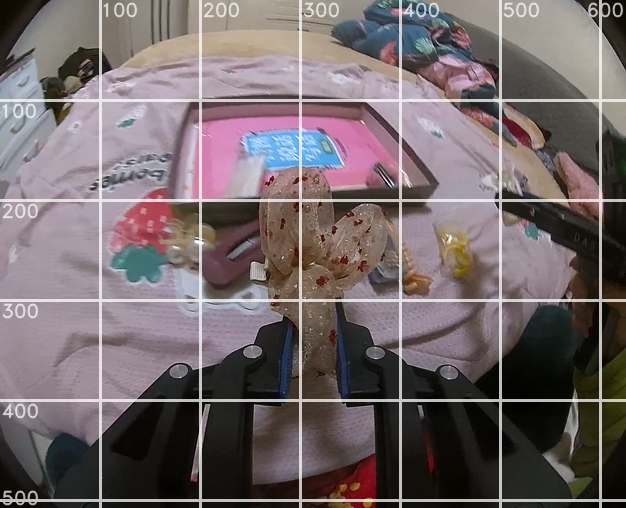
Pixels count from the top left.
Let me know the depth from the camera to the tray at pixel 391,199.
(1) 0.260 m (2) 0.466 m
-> 1
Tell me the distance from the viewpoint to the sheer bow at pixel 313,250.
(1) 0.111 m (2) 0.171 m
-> 1
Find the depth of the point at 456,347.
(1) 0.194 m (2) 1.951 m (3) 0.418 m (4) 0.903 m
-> 1
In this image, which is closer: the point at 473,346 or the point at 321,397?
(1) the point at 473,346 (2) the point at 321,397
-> 2
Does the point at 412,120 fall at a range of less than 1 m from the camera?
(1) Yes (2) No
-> 1
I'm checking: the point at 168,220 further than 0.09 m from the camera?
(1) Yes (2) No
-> 1
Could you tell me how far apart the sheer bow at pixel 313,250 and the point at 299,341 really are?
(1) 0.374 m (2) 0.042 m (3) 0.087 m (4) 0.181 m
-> 2
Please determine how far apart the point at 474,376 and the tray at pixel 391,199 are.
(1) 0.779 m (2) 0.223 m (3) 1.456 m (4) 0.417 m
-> 2
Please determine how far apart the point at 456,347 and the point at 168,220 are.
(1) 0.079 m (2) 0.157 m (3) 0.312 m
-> 3
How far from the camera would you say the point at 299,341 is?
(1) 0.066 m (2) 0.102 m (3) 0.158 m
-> 2
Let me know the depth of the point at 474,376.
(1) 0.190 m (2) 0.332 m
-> 1
